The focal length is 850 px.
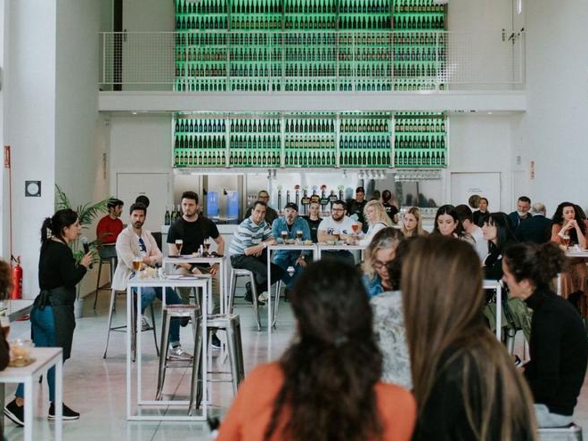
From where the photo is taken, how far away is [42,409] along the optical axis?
5.98 m

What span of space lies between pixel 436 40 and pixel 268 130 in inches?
125

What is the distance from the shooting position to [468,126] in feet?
46.5

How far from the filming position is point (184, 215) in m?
8.58

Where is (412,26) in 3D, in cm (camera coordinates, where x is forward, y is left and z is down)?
(1439, -202, -332)

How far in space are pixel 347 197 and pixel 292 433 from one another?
492 inches

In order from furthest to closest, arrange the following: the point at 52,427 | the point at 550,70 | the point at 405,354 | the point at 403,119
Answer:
the point at 403,119
the point at 550,70
the point at 52,427
the point at 405,354

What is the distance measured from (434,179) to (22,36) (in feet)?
22.8

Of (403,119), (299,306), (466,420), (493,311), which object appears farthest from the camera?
(403,119)

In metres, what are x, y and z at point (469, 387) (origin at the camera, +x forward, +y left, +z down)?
(2.12, -0.45, 0.42)

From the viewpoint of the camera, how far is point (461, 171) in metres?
14.2

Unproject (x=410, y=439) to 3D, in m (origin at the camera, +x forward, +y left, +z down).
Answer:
(1.85, -0.26, 0.48)

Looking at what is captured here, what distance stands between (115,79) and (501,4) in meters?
6.59

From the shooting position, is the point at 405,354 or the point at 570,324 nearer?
the point at 405,354

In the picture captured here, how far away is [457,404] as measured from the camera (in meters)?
2.12

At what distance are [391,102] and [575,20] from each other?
324cm

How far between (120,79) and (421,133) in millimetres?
5106

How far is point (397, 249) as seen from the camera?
3696 millimetres

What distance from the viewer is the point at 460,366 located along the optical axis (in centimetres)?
212

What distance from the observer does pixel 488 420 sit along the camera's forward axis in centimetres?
213

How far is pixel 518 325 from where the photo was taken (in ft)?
22.1

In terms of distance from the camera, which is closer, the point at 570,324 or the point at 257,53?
the point at 570,324

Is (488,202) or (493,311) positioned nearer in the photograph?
(493,311)
